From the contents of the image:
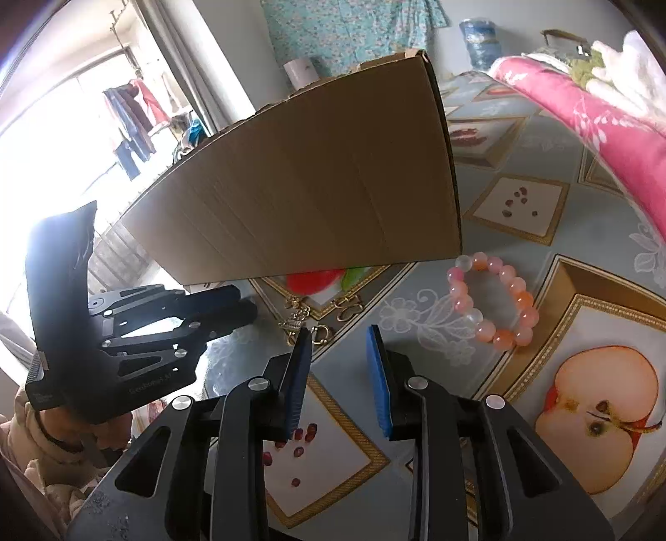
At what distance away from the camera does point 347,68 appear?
1.489m

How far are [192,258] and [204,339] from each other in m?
0.104

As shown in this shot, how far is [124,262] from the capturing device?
1.771 metres

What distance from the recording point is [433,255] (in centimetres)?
14.4

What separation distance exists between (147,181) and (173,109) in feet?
2.440

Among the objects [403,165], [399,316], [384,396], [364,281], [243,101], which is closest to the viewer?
[384,396]

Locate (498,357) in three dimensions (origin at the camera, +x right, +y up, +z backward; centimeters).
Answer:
(7.1, -3.8, -9.5)

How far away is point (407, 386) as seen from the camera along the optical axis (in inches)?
3.01

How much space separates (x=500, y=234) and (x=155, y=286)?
0.856 feet

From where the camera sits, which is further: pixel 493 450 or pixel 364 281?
pixel 364 281

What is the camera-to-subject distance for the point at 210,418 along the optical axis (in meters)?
0.065

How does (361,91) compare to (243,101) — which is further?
(243,101)

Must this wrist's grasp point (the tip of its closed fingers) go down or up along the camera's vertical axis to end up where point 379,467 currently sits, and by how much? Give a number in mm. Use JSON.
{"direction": "down", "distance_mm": 45}

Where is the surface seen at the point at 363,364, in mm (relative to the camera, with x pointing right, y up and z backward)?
(11, -45, -123)

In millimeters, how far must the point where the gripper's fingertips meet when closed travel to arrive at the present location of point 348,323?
16

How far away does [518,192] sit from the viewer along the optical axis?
14.9 centimetres

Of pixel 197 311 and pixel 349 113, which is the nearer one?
pixel 349 113

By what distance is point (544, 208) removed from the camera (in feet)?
0.418

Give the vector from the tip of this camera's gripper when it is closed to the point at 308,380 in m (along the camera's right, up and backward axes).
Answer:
(-0.018, -0.020, 0.001)

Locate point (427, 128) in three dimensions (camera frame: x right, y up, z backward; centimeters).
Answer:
(3.5, 5.9, -8.7)

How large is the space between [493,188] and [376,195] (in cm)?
11.4

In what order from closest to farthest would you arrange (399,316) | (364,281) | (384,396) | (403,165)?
(384,396) → (403,165) → (399,316) → (364,281)

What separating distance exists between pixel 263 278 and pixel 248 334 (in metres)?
0.053

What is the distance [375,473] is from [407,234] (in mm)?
120

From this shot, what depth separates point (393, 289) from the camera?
0.147 m

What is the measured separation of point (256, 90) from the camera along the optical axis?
1.395 metres

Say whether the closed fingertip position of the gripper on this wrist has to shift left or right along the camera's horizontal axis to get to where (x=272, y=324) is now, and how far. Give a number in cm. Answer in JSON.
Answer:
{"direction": "left", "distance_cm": 4.7}
